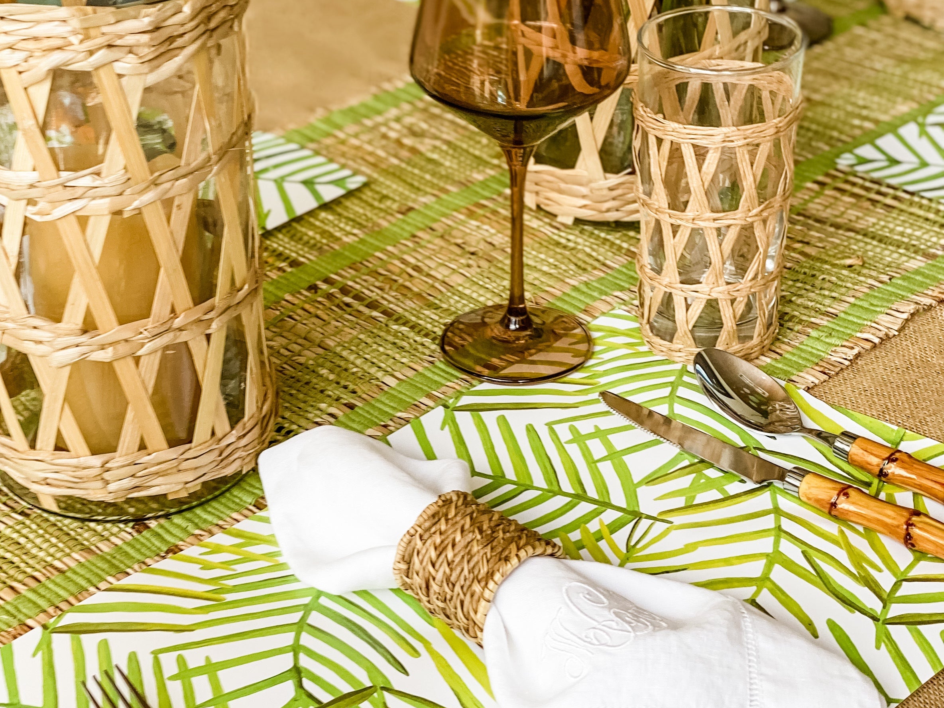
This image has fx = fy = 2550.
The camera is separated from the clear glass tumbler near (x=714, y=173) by 117.6 centimetres.
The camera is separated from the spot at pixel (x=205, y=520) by 112.3 centimetres.
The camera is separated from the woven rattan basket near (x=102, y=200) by 104.0 centimetres.
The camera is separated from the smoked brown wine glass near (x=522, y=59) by 116.9 centimetres.
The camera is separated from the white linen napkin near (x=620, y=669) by 98.0 centimetres.
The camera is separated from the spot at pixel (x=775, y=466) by 112.2 centimetres.
